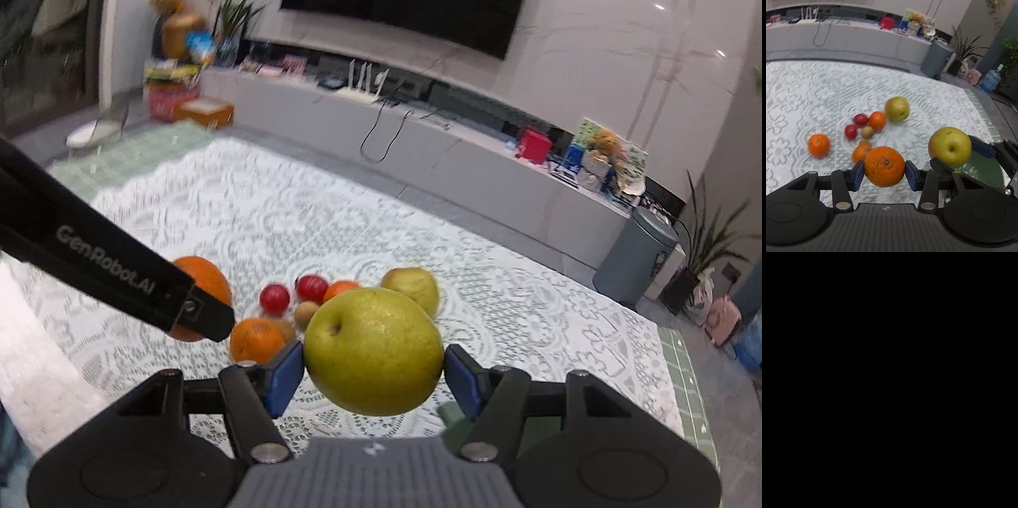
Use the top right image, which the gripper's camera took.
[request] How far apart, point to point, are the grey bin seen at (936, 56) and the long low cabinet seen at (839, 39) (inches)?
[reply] Approximately 41.1 inches.
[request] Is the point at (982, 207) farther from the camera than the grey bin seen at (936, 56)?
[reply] no
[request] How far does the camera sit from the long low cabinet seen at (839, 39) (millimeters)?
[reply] 1225 millimeters from the camera.
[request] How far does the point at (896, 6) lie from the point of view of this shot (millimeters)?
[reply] 1237 millimeters.
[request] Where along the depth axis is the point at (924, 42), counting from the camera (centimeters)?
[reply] It's roughly 143.0 centimeters from the lens.
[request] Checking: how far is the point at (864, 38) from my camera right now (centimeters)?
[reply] Close to 128.6 centimeters.
